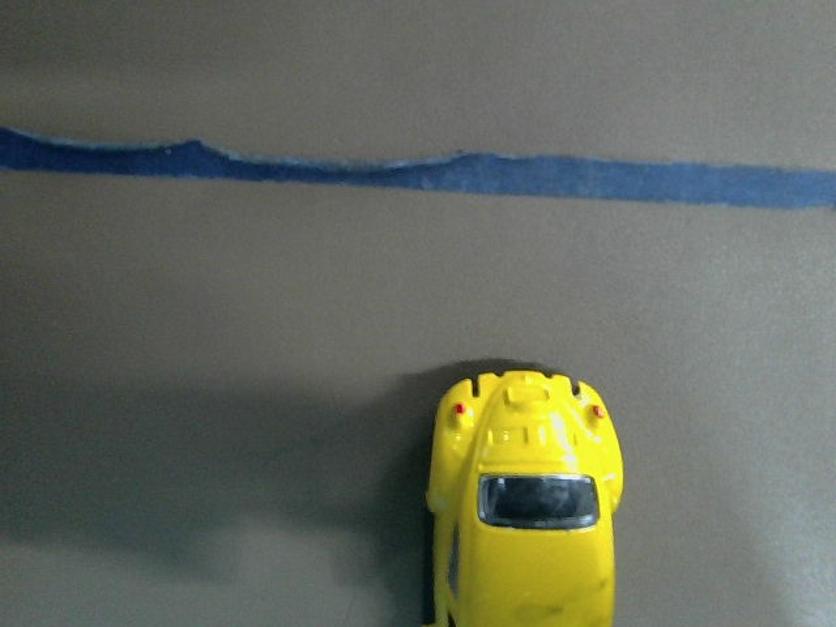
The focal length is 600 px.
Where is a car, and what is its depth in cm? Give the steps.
Pixel: (527, 469)
Edge pixels: (426, 497), (618, 501)
Size in pixels = sqrt((618 - 426)^2 + (501 - 497)^2) = 192 px
Physical size ≈ 4.5 cm
Depth = focal length * physical size / size in pixels = 600 * 4.5 / 192 = 14.1 cm
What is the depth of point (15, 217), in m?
0.148
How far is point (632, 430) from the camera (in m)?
0.162
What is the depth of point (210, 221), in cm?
14.8
